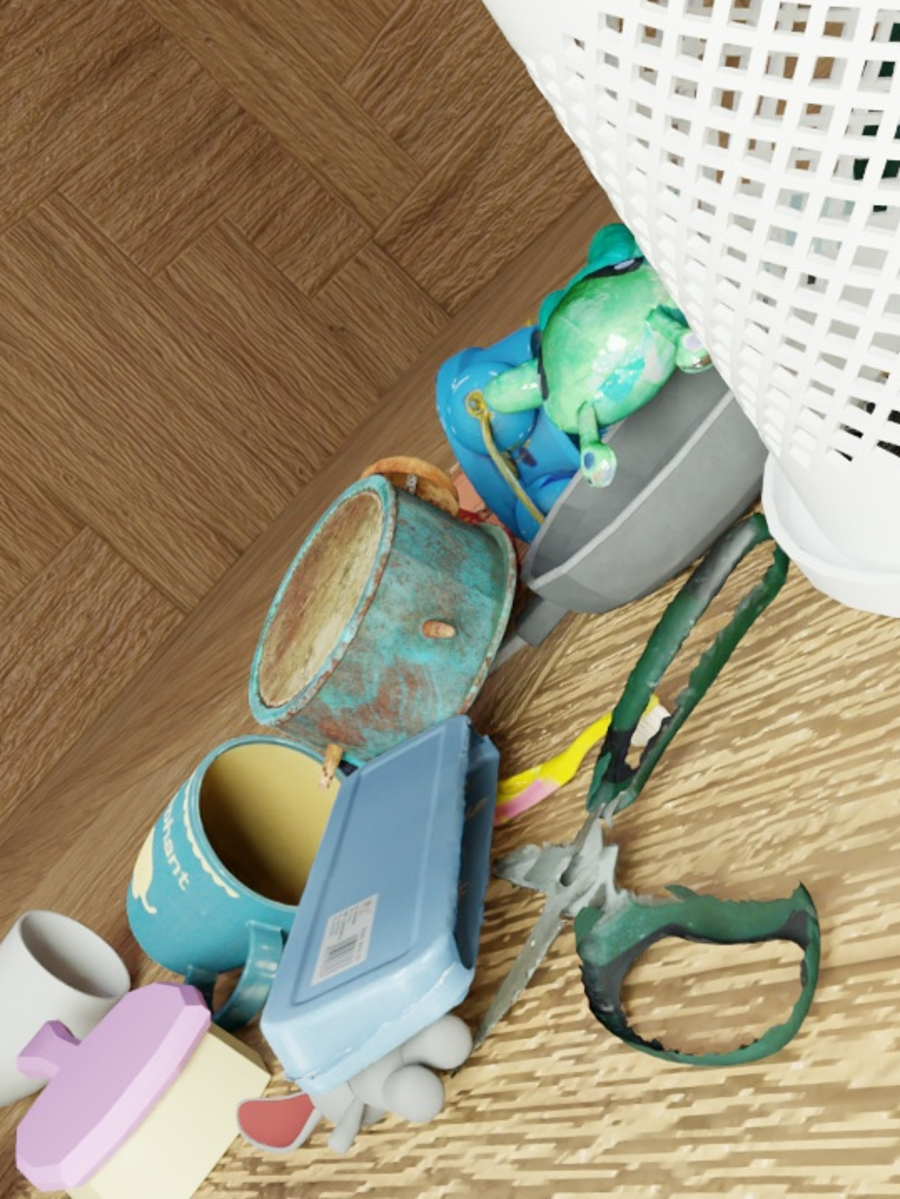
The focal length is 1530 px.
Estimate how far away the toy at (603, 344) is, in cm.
69.5
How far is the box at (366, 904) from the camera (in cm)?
50.2
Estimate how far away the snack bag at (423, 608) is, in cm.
78.9
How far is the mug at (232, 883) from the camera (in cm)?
66.5
